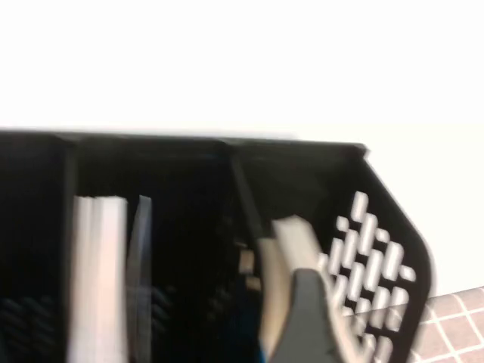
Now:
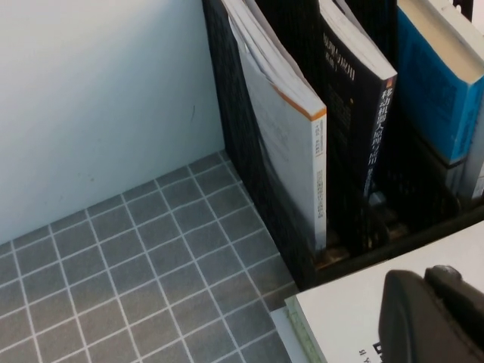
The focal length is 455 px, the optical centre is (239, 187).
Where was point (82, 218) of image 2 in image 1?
out of view
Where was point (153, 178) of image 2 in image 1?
out of view
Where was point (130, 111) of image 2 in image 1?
out of view
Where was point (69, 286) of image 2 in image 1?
out of view
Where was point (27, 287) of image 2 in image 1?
out of view
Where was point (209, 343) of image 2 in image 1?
out of view
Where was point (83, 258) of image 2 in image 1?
out of view
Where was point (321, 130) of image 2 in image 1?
out of view
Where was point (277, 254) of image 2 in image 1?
out of view
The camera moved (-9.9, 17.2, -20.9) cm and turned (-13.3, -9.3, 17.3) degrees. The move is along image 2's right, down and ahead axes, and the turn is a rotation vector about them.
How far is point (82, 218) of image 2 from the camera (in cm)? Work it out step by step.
Match in image 1: out of view, so can't triangulate
Depth ≈ 64.0 cm
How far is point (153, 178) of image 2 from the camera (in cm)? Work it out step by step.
Match in image 1: out of view, so can't triangulate
Depth ≈ 65.4 cm
